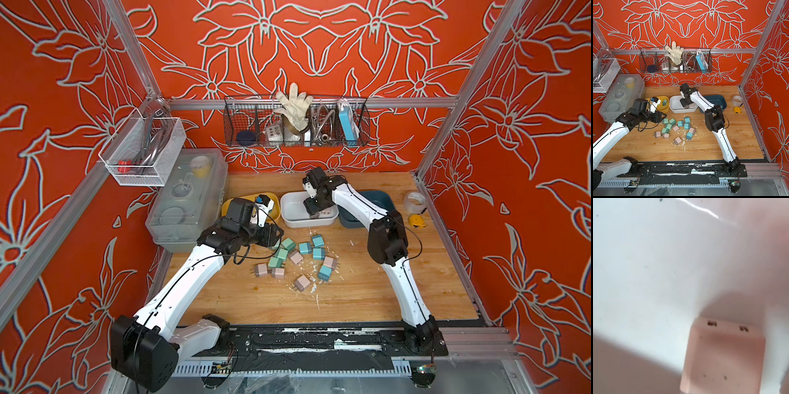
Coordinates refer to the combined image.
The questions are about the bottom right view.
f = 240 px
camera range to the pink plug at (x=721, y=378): 0.122 m
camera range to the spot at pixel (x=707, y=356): 0.122 m
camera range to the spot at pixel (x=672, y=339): 0.149 m
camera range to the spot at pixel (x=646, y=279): 0.147 m
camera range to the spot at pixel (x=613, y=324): 0.153 m
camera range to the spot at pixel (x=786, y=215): 0.101 m
